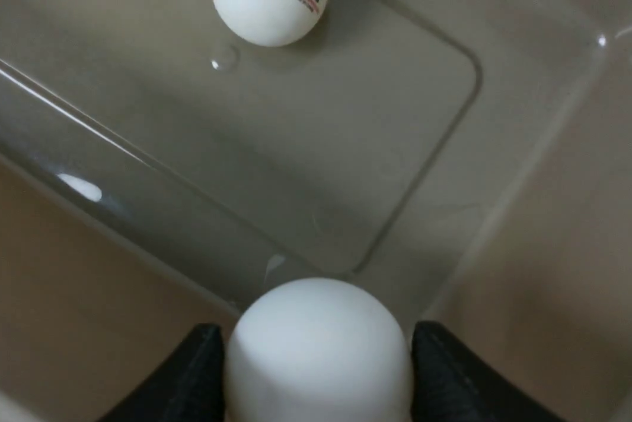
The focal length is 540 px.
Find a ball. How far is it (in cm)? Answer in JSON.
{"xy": [319, 365], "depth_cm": 9.5}
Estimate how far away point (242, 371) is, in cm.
10.1
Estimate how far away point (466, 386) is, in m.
0.086
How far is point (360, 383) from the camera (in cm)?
9.5
